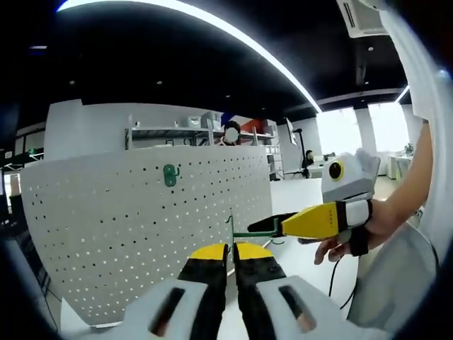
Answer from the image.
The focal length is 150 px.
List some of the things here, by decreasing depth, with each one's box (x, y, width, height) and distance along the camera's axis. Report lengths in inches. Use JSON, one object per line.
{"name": "metal storage shelf", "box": [132, 128, 78, 12], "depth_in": 78.7}
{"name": "computer monitor", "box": [285, 118, 13, 28], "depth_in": 78.4}
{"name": "green hook", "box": [164, 164, 16, 23], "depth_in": 11.2}

